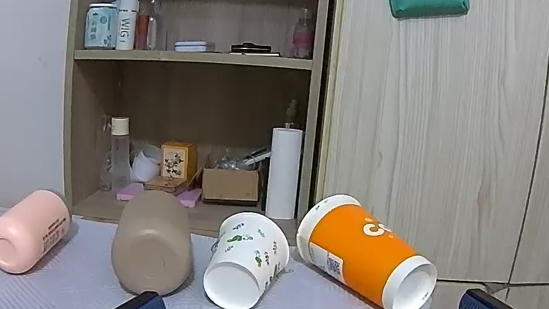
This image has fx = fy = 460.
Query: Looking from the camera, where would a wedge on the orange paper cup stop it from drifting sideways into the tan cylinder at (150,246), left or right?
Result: left
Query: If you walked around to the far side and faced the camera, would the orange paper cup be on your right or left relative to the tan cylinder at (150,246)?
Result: left
